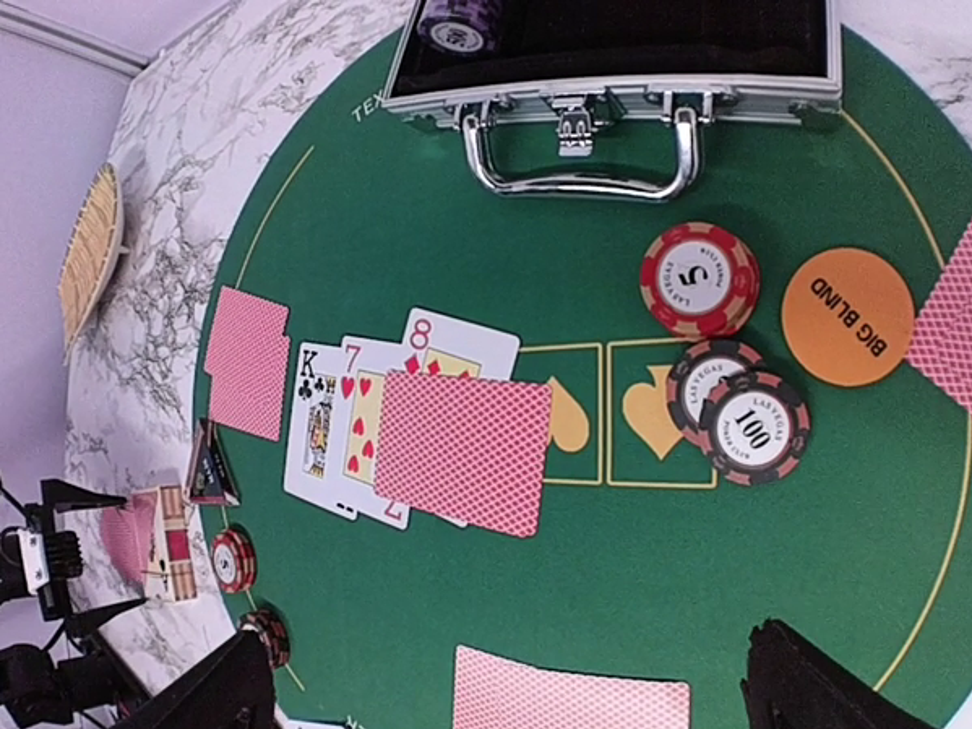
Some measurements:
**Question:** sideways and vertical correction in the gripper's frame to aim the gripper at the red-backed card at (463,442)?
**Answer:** 2.0cm to the left, then 4.3cm down.

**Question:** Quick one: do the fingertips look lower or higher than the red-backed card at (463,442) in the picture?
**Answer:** Lower.

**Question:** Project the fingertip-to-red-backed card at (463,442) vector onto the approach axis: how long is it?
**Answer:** About 15.1cm.

